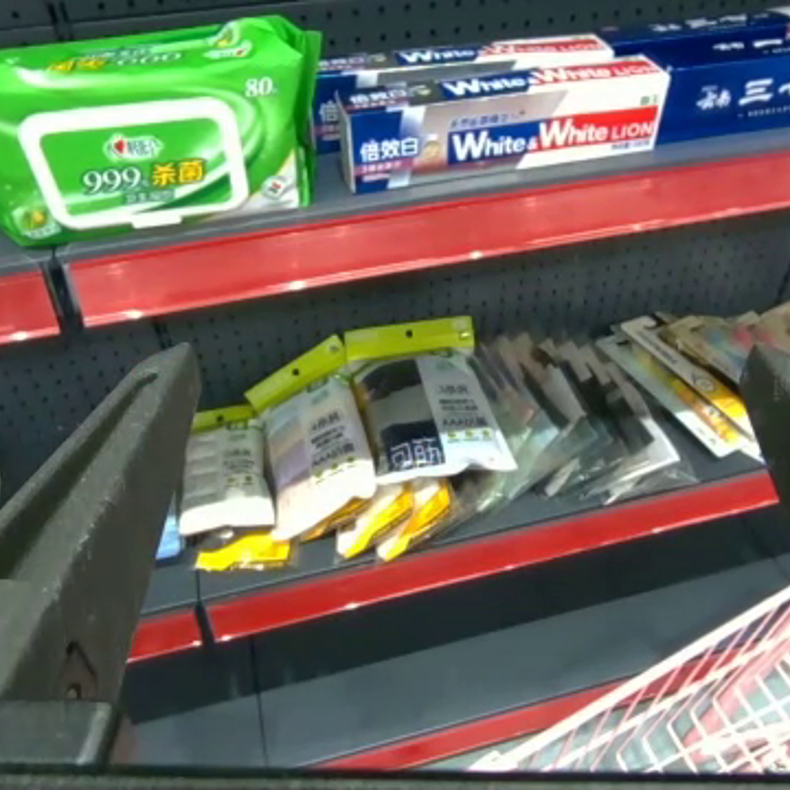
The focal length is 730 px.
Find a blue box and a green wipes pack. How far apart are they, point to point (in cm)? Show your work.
Blue box: pixel (755, 84), depth ≈ 51.0 cm
Green wipes pack: pixel (137, 130), depth ≈ 39.9 cm
Offset in the image plane ≈ 40.4 cm
Depth offset = 51.0 - 39.9 = 11.1 cm
Straight-line distance = √(offset in the image plane² + depth offset²) = √(40.4² + 11.1²) = 41.9 cm
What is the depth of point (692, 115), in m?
0.511
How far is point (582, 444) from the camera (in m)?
0.788
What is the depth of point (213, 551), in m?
0.755
